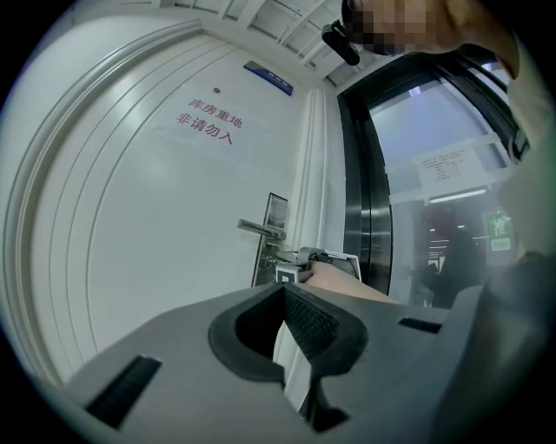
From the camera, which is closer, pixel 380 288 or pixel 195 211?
pixel 195 211

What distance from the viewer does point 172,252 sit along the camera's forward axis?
24.6cm

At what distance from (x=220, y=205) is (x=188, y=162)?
14.5cm

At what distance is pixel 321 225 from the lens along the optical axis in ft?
1.465

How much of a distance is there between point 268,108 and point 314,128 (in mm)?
235

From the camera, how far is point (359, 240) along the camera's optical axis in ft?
1.669

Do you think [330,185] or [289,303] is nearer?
[289,303]

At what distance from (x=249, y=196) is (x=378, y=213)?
2.009 feet

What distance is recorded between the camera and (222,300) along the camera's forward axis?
75 millimetres

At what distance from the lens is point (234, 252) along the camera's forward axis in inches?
12.84

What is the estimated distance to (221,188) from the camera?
32.8 centimetres

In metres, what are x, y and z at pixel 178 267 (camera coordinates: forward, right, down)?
(0.249, -0.235, 0.107)

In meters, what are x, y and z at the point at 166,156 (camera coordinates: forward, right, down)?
(0.252, -0.291, -0.166)

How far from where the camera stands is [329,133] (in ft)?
2.060

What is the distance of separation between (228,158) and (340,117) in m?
0.986

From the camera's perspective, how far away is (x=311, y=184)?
0.462 m

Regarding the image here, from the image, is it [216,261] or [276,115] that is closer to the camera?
[216,261]
